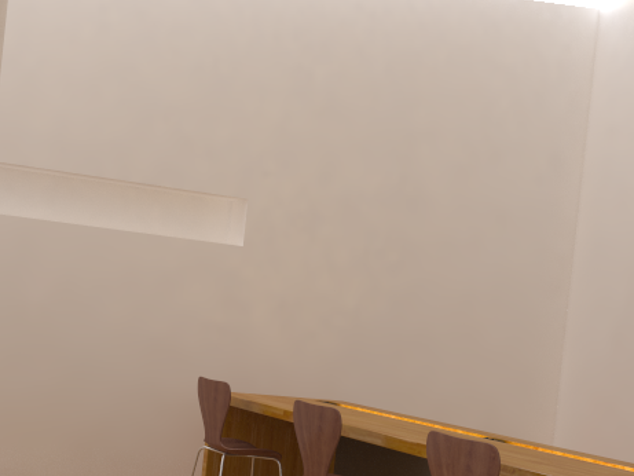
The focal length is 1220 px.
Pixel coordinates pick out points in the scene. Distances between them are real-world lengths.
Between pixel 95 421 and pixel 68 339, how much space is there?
461 millimetres

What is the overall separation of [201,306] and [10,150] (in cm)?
131

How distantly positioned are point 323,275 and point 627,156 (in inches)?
78.0

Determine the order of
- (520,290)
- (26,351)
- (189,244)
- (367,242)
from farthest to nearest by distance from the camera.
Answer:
(520,290) > (367,242) > (189,244) > (26,351)

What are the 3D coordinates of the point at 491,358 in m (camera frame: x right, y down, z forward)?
(1.05, 0.73, 7.43)

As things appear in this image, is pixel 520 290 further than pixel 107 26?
Yes

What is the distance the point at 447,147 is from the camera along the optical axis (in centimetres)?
731

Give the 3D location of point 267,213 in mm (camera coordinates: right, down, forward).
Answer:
(-276, -131, 6766)

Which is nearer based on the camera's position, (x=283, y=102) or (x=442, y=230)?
(x=283, y=102)

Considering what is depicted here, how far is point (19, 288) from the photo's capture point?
6123mm

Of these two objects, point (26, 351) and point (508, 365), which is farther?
point (508, 365)

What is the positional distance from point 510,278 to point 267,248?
64.4 inches

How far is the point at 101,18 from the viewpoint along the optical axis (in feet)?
20.8

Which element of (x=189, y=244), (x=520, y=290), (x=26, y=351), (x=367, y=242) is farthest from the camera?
(x=520, y=290)

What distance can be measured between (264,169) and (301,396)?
50.6 inches

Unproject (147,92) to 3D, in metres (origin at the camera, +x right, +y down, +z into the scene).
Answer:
(-0.89, -0.76, 6.46)

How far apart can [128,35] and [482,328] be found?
8.94ft

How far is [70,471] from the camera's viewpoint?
6220mm

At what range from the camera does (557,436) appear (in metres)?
7.60

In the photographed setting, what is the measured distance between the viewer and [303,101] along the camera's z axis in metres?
6.88

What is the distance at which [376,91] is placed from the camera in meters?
7.09

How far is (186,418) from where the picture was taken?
6.52 metres

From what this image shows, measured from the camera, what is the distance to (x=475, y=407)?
7369mm
